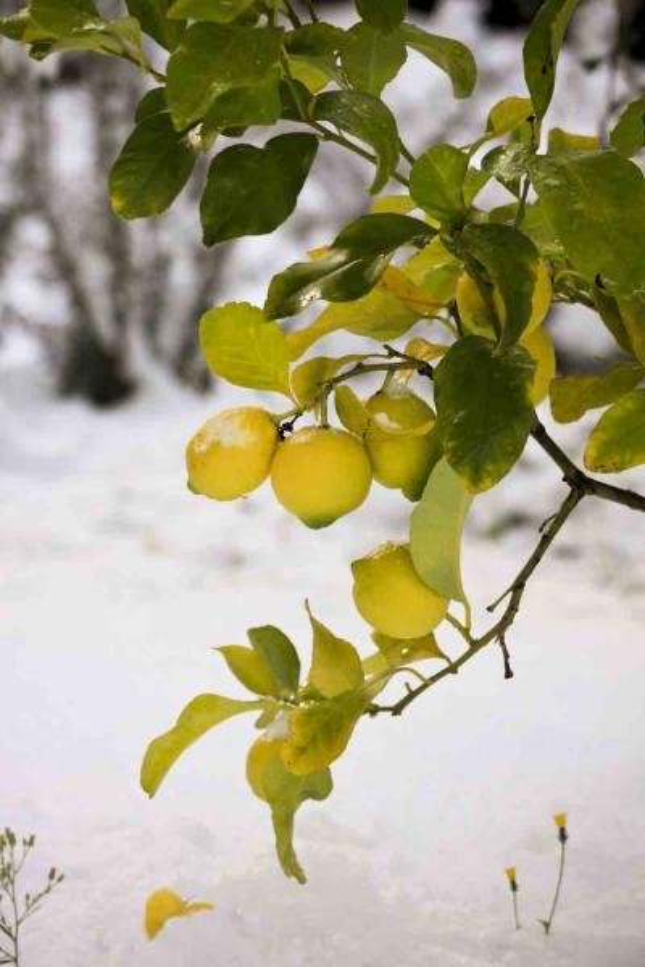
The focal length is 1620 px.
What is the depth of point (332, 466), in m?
0.976
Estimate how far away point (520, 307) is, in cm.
84.4
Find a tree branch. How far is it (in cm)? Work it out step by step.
Location: (505, 616)
Endpoints: (400, 714), (584, 493)
Apparent span = sqrt((584 - 400)^2 + (714 - 493)^2) = 288 px
Physical span: about 19.0 cm
Distance from the camera = focal length * physical span / apparent span = 1620 * 19.0 / 288 = 106.9 cm
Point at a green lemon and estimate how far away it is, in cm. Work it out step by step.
Location: (402, 440)
Endpoints: (392, 384), (410, 498)
Apparent span = sqrt((410 - 392)^2 + (498 - 384)^2) = 115 px
Physical span: about 7.3 cm
Distance from the camera = focal length * physical span / apparent span = 1620 * 7.3 / 115 = 102.8 cm
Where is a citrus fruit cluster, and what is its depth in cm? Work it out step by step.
Location: (316, 455)
Endpoints: (187, 468), (436, 445)
Apparent span = sqrt((436 - 187)^2 + (468 - 445)^2) = 250 px
Physical span: about 15.2 cm
Distance from the camera = focal length * physical span / apparent span = 1620 * 15.2 / 250 = 98.5 cm
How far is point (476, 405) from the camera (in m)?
0.855
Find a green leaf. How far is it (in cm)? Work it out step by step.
Location: (345, 263)
Endpoints: (265, 310), (421, 221)
Apparent span = sqrt((421 - 265)^2 + (310 - 221)^2) = 180 px
Physical span: about 9.9 cm
Distance from the camera = focal length * physical span / apparent span = 1620 * 9.9 / 180 = 89.1 cm
